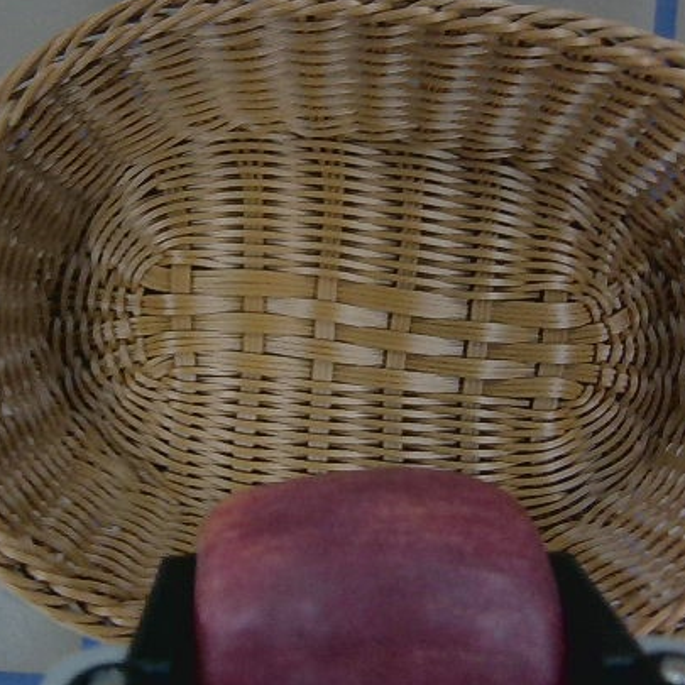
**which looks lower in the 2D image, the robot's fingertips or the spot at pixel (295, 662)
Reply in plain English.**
In the 2D image, the spot at pixel (295, 662) appears lower than the robot's fingertips.

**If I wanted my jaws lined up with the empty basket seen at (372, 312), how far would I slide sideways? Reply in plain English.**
The lateral move that lines the hand up with the empty basket seen at (372, 312) is 0.6 inches right.

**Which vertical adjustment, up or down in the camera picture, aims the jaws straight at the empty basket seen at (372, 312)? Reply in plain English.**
In this camera frame, the fingers aim at the empty basket seen at (372, 312) once they move up.

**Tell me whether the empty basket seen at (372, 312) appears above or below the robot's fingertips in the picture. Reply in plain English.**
The empty basket seen at (372, 312) appears above the robot's fingertips in the picture.

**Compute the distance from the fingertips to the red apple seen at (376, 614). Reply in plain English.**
The separation between the fingertips and the red apple seen at (376, 614) measures 1.1 inches.

